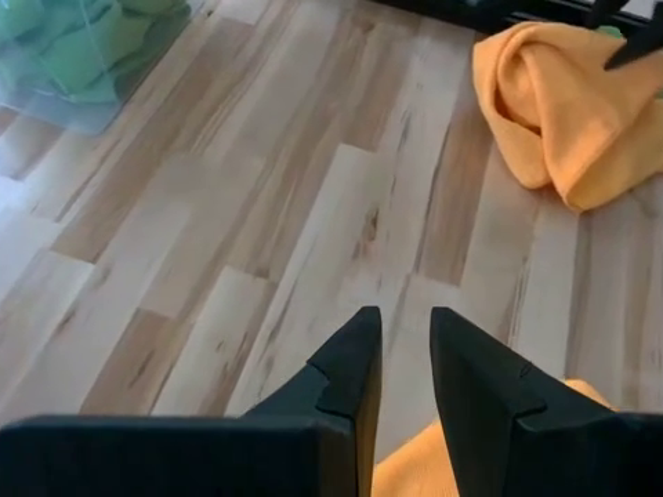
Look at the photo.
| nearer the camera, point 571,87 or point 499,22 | point 571,87 |
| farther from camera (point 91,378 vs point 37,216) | point 37,216 |
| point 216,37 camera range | 0.459 meters |
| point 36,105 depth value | 0.412 meters |
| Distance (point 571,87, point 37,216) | 0.430 meters |
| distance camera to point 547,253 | 0.358 meters |
